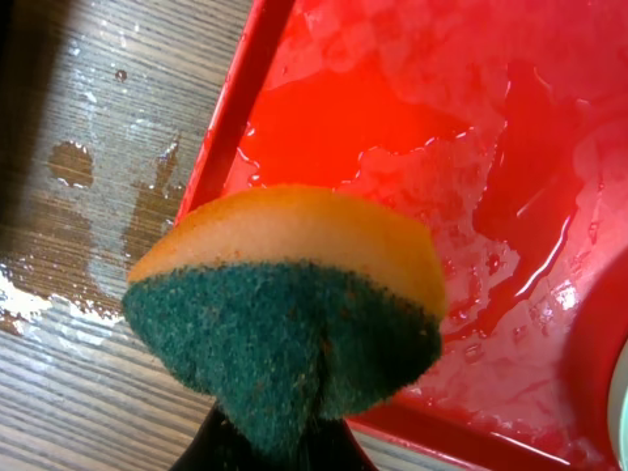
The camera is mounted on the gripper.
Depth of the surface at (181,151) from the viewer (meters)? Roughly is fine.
About 0.19 meters from the camera.
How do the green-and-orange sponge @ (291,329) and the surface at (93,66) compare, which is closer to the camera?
That would be the green-and-orange sponge @ (291,329).
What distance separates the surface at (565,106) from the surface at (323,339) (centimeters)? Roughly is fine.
Best guess: 18 centimeters.
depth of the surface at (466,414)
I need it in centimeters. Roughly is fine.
Approximately 23 centimeters.
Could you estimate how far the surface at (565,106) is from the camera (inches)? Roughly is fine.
It's about 8 inches away.
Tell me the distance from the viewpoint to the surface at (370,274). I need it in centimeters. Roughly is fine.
The camera is 7 centimeters from the surface at (370,274).
